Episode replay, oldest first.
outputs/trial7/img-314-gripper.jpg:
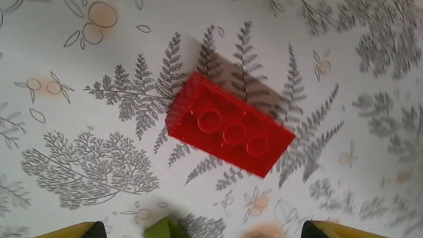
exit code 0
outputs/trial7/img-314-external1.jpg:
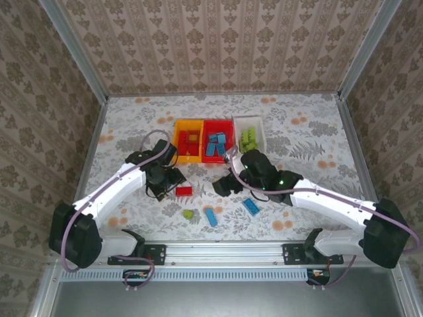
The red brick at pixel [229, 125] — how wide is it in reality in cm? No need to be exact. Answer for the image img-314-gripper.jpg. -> 3 centimeters
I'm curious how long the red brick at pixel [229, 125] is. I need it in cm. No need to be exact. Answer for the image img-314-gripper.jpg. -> 7 centimeters
